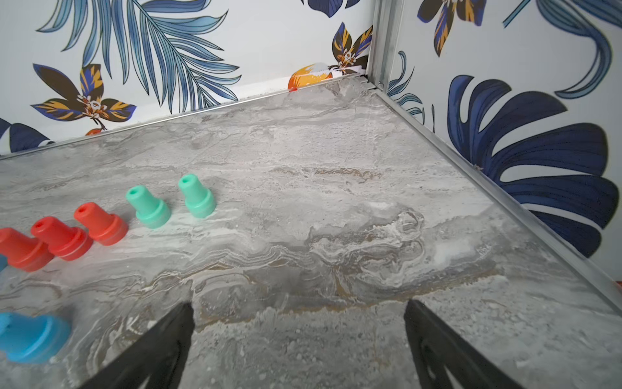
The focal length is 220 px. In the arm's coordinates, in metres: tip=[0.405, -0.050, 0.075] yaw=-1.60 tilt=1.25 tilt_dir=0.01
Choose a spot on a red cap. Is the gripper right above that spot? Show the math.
Red cap: pixel (107, 226)
Where the gripper would land: (311, 350)
Gap right in the picture ≈ -0.189 m
Gap up in the picture ≈ 0.088 m
Picture right, in the arm's axes = (cos(yaw), sin(yaw)) = (cos(-1.60), sin(-1.60)) = (-0.029, -1.000)
Picture up, in the arm's axes = (-sin(yaw), cos(yaw)) = (1.000, -0.029)
Move = gap right * picture right + gap up * picture up = -0.189 * (-0.029, -1.000) + 0.088 * (1.000, -0.029) = (0.093, 0.186) m
Target = tip + move = (0.405, -0.050) + (0.093, 0.186) = (0.498, 0.136) m
Distance to move = sqrt(0.093^2 + 0.186^2) = 0.208 m
Lined up (within 0.02 m)? 0.208 >= 0.02, so no
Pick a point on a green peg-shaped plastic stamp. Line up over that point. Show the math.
Green peg-shaped plastic stamp: pixel (199, 197)
Where the gripper would land: (311, 350)
Gap right in the picture ≈ -0.104 m
Gap up in the picture ≈ 0.111 m
Picture right, in the arm's axes = (cos(yaw), sin(yaw)) = (cos(-1.60), sin(-1.60)) = (-0.029, -1.000)
Picture up, in the arm's axes = (-sin(yaw), cos(yaw)) = (1.000, -0.029)
Move = gap right * picture right + gap up * picture up = -0.104 * (-0.029, -1.000) + 0.111 * (1.000, -0.029) = (0.114, 0.101) m
Target = tip + move = (0.405, -0.050) + (0.114, 0.101) = (0.519, 0.051) m
Distance to move = sqrt(0.114^2 + 0.101^2) = 0.152 m
Lined up already (within 0.02 m)? 0.152 >= 0.02, so no
